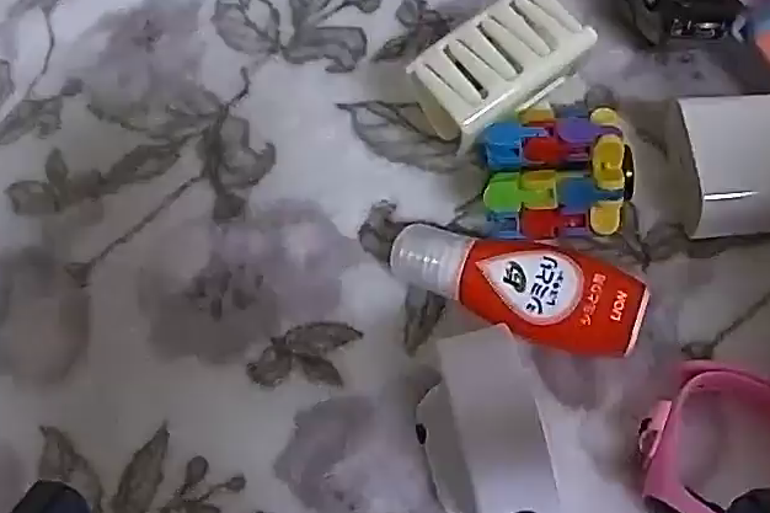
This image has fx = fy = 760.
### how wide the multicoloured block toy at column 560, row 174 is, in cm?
Roughly 4.0cm.

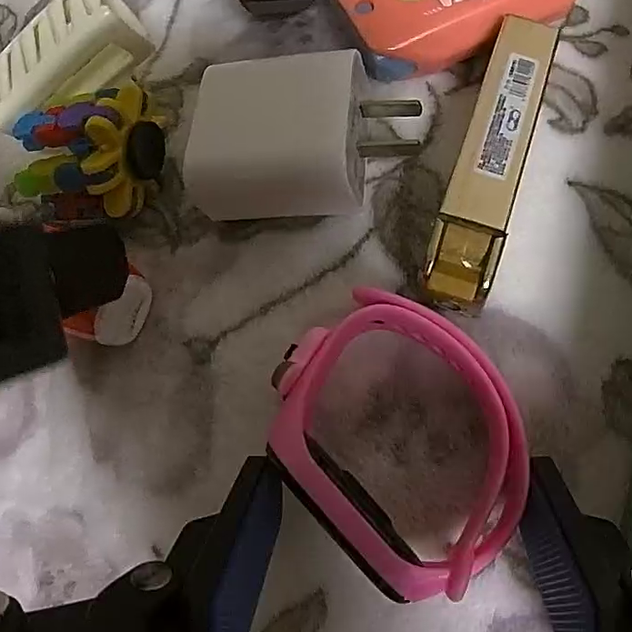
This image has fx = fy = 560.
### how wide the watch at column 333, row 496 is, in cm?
Roughly 6.1cm.

